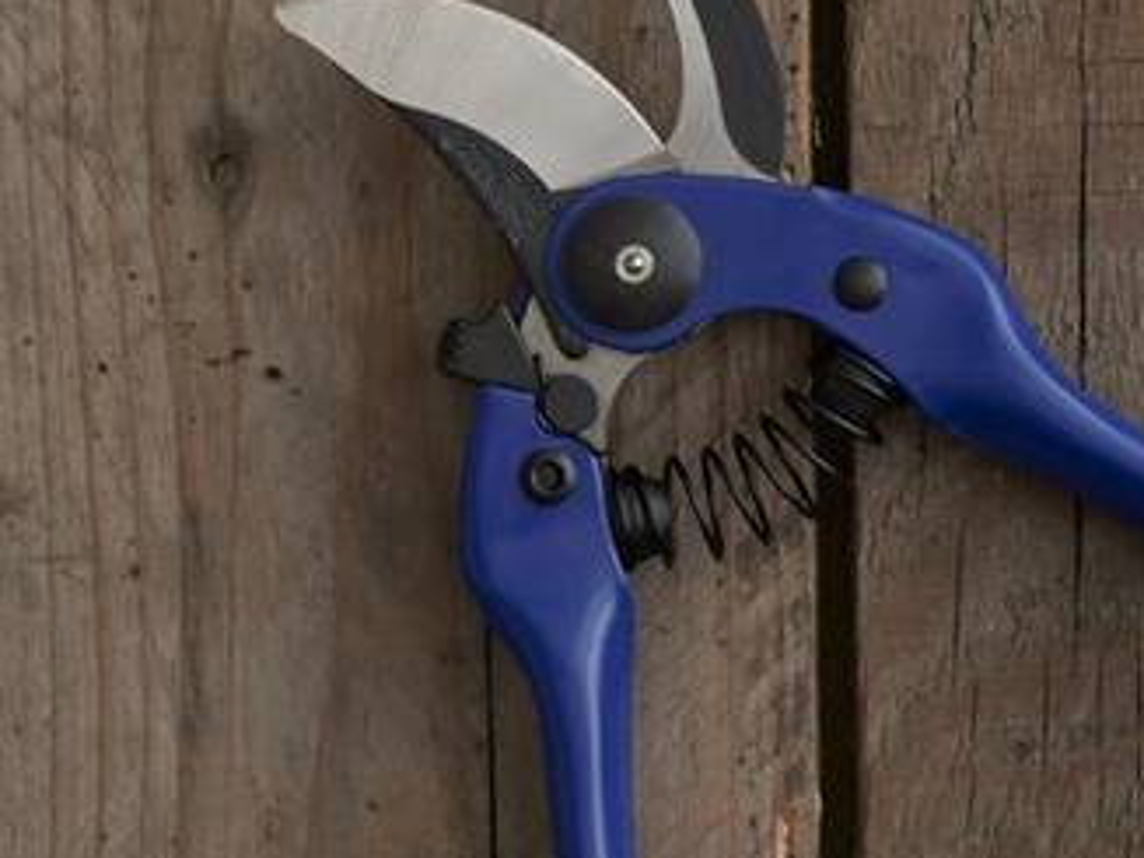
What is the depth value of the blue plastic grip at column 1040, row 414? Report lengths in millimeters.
Estimated at 701 mm.
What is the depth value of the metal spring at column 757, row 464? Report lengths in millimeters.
Estimated at 721 mm.
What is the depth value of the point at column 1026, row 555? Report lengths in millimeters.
Estimated at 728 mm.
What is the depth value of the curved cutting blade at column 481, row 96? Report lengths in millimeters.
Estimated at 706 mm.
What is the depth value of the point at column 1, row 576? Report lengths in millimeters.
Estimated at 727 mm.
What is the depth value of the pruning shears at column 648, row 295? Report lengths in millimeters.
Estimated at 694 mm.
